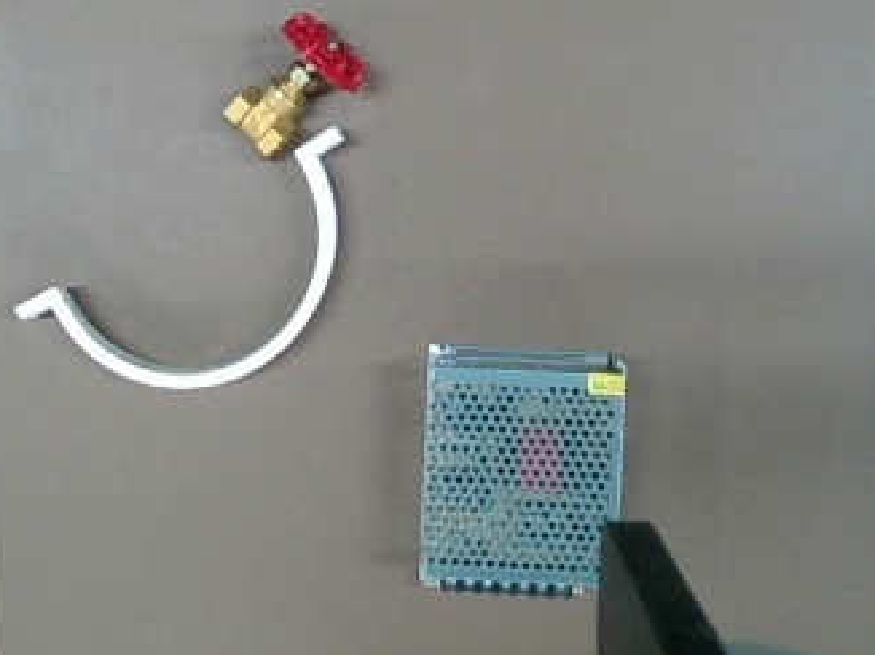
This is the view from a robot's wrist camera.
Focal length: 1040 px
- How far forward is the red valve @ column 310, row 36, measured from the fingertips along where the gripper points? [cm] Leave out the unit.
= 38.4
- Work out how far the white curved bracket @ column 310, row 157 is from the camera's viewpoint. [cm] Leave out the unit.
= 54.8
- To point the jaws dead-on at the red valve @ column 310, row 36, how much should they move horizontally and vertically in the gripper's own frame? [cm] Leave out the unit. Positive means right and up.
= -1.5, 10.5
